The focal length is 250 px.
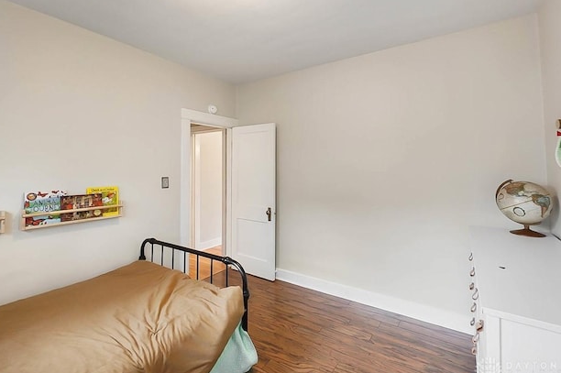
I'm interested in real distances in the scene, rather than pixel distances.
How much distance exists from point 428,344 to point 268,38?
2968 mm

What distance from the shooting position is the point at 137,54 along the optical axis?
2498 mm

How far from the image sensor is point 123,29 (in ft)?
7.10

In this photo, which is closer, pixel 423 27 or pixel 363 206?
pixel 423 27

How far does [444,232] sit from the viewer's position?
7.43ft

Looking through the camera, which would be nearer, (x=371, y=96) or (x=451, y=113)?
(x=451, y=113)

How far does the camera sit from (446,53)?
7.25 ft

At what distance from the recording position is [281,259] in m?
3.29

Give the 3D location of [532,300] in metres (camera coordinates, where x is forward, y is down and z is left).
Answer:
(0.88, 0.40, -0.89)

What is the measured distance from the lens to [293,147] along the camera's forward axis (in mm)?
3149

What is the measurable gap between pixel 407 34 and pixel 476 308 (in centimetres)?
218

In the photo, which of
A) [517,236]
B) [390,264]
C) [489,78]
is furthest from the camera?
[390,264]

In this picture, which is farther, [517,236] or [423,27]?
[423,27]

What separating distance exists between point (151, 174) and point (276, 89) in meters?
1.82

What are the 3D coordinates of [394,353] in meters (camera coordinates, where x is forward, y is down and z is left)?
(1.96, 1.30, -0.89)

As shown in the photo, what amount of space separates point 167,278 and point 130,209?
0.87 meters

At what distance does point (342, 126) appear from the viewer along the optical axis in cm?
278

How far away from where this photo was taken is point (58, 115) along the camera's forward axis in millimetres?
2008

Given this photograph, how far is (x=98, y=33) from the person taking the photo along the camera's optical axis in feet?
7.29

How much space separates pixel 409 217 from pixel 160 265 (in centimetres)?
250

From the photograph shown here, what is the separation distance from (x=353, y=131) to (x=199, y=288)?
2.11 m

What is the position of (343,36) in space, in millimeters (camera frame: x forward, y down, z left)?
(2248, -1351, -565)

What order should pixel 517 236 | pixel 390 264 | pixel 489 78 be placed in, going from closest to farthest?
pixel 517 236
pixel 489 78
pixel 390 264
